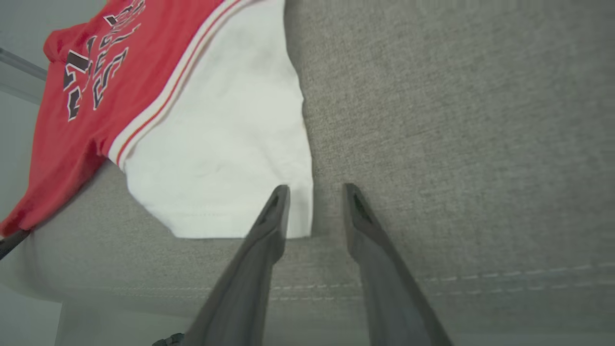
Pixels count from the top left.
Where along the depth axis is the spot at x=219, y=22, counting from the camera? Report lengths in cm. -> 12.2 centimetres.
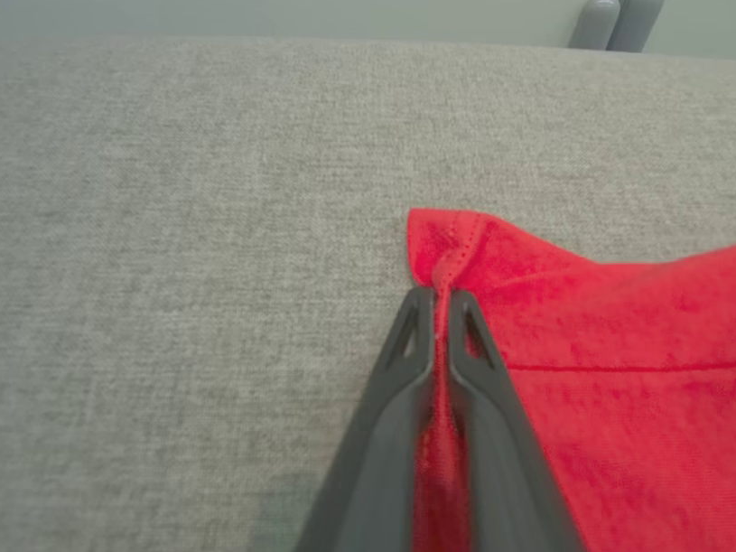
Where along the depth axis is the spot at x=417, y=169, counting from the camera? Report lengths in cm. -> 11.0 centimetres.
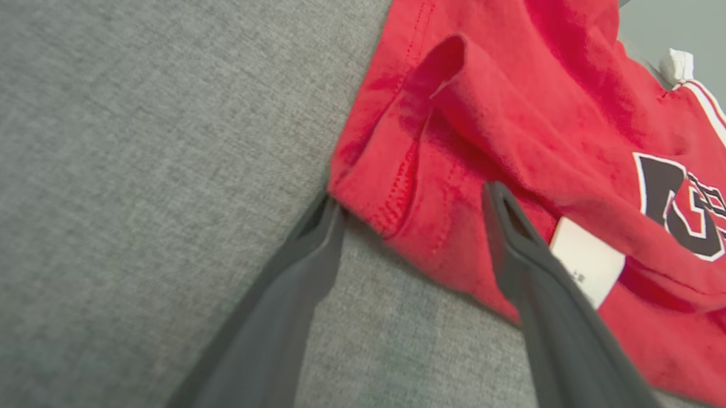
Where along the depth axis is the spot at x=138, y=58, counting from the camera? Report lengths in cm. -> 9.0 centimetres.
